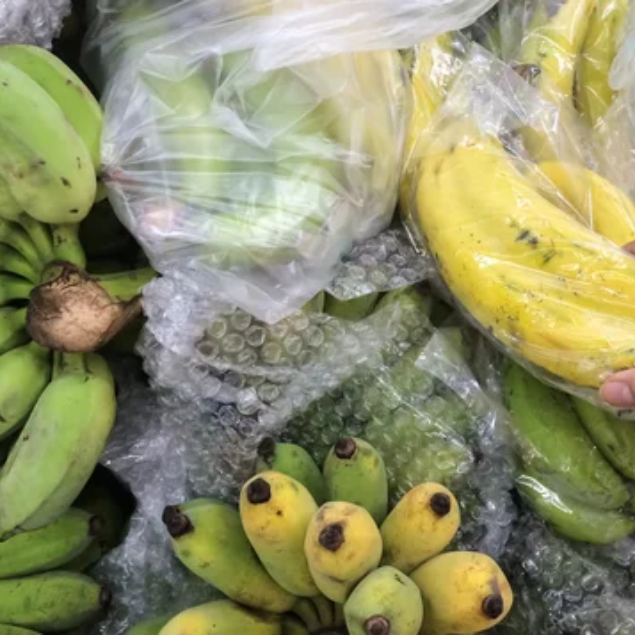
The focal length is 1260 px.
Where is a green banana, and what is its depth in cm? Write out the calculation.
Position in the image: (57, 445)
Endpoints: (2, 538), (102, 358)
Apparent size = sqrt((102 - 2)^2 + (538 - 358)^2) = 206 px
Physical size: about 11.0 cm
Distance = focal length * physical size / apparent size = 1260 * 11.0 / 206 = 67.3 cm
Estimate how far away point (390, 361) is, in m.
0.753
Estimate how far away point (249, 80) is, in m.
0.727
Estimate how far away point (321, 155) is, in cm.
73.4
